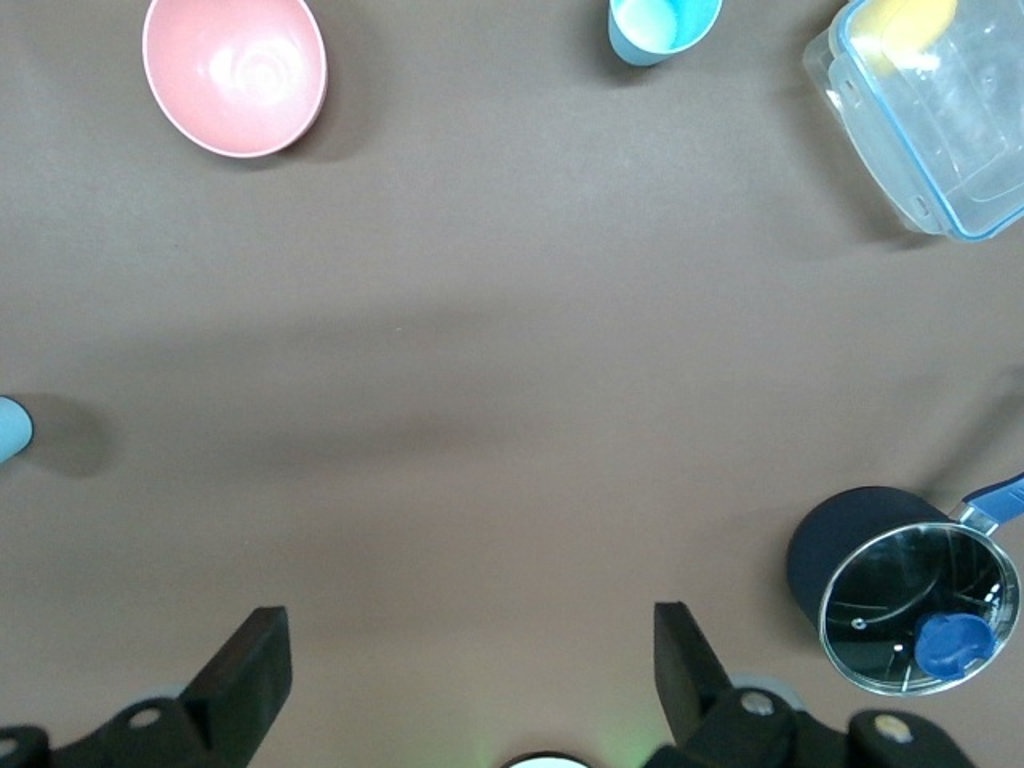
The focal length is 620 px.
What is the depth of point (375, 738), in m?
0.681
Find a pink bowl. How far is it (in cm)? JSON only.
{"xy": [236, 68], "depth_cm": 49.6}
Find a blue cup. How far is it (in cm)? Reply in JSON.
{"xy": [648, 31], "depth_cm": 49.0}
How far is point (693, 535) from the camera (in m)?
0.610
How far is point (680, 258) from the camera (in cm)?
54.0
